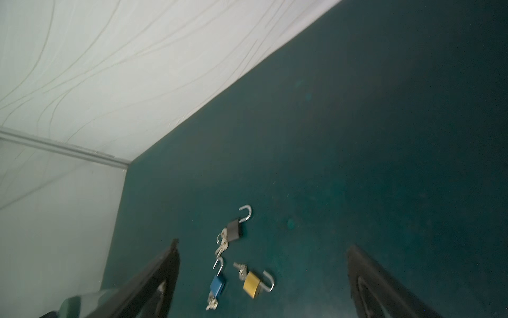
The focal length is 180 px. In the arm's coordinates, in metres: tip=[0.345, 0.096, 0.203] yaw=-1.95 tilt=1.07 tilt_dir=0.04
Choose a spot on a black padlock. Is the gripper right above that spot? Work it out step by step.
Black padlock: at (235, 230)
Spot straight below the gripper: (348, 250)
Error right in the picture ≈ -0.188 m
Error up in the picture ≈ 0.033 m
Picture right, in the arm's axes = (cos(yaw), sin(yaw)) = (cos(-1.95), sin(-1.95)) = (-0.370, -0.929)
Picture up, in the arm's axes = (-sin(yaw), cos(yaw)) = (0.929, -0.370)
Move = error right × picture right + error up × picture up = -0.188 × (-0.370, -0.929) + 0.033 × (0.929, -0.370) = (0.100, 0.162) m
New position = tip + move = (0.345, 0.096) + (0.100, 0.162) = (0.445, 0.258) m
Distance to move = √(0.100² + 0.162²) = 0.190 m
Lined up (within 0.02 m)? 0.190 ≥ 0.02, so no
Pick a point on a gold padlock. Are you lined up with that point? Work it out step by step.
Gold padlock: at (252, 283)
Spot straight below the gripper: (348, 250)
Error right in the picture ≈ -0.150 m
Error up in the picture ≈ -0.043 m
Picture right, in the arm's axes = (cos(yaw), sin(yaw)) = (cos(-1.95), sin(-1.95)) = (-0.370, -0.929)
Picture up, in the arm's axes = (-sin(yaw), cos(yaw)) = (0.929, -0.370)
Move = error right × picture right + error up × picture up = -0.150 × (-0.370, -0.929) + (-0.043) × (0.929, -0.370) = (0.016, 0.155) m
New position = tip + move = (0.345, 0.096) + (0.016, 0.155) = (0.361, 0.251) m
Distance to move = √(0.016² + 0.155²) = 0.156 m
Lined up (within 0.02 m)? 0.156 ≥ 0.02, so no
